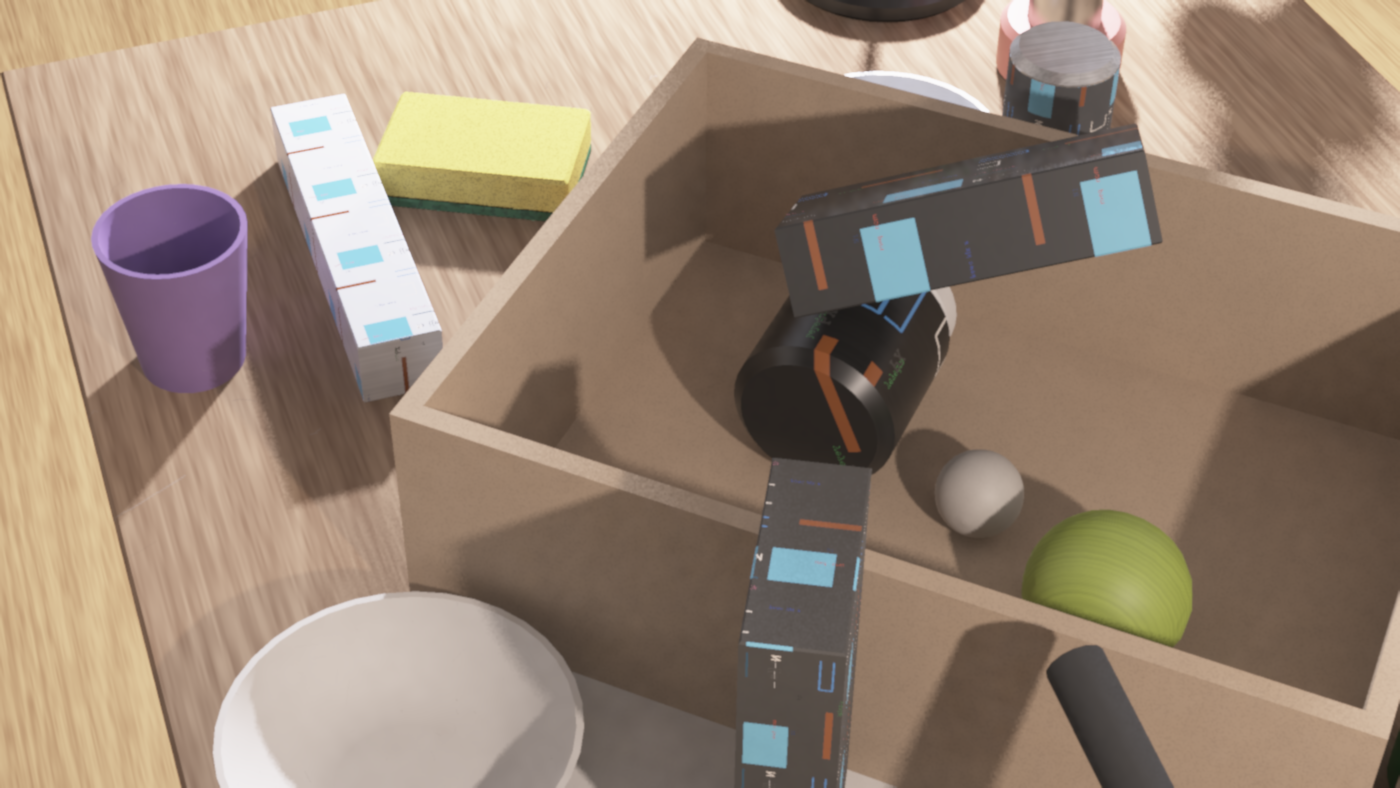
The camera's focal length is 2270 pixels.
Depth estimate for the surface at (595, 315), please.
106.6 centimetres
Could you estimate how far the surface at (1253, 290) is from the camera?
105.7 centimetres
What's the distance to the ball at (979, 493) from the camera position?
99.8 centimetres
